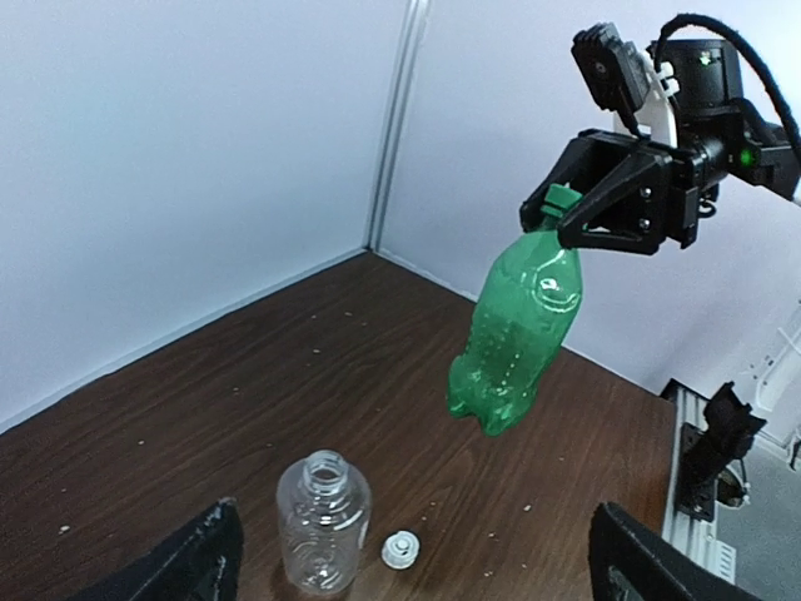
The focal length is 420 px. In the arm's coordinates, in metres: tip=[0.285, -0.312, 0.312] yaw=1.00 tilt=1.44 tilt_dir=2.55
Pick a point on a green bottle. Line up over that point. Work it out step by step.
Green bottle: at (530, 299)
Spot straight below the gripper: below the picture
Gap right in the picture ≈ 0.066 m
Gap up in the picture ≈ 0.149 m
Picture right, in the arm's axes = (cos(yaw), sin(yaw)) = (cos(1.00), sin(1.00)) = (0.540, 0.841)
Picture up, in the arm's axes = (-sin(yaw), cos(yaw)) = (-0.841, 0.540)
Move = gap right × picture right + gap up × picture up = 0.066 × (0.540, 0.841) + 0.149 × (-0.841, 0.540) = (-0.090, 0.136) m
Target = tip + move = (0.285, -0.312) + (-0.090, 0.136) = (0.195, -0.176) m
Length of the move = √((-0.090)² + 0.136²) = 0.163 m
Lined up before moving (within 0.02 m)? 0.163 ≥ 0.02, so no
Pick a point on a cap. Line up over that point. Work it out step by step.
Cap: at (402, 547)
Spot straight below the gripper: below the picture
Gap right in the picture ≈ 0.038 m
Gap up in the picture ≈ 0.132 m
Picture right, in the arm's axes = (cos(yaw), sin(yaw)) = (cos(1.00), sin(1.00)) = (0.540, 0.841)
Picture up, in the arm's axes = (-sin(yaw), cos(yaw)) = (-0.841, 0.540)
Move = gap right × picture right + gap up × picture up = 0.038 × (0.540, 0.841) + 0.132 × (-0.841, 0.540) = (-0.090, 0.103) m
Target = tip + move = (0.285, -0.312) + (-0.090, 0.103) = (0.195, -0.209) m
Length of the move = √((-0.090)² + 0.103²) = 0.137 m
Lined up before moving (within 0.02 m)? 0.137 ≥ 0.02, so no
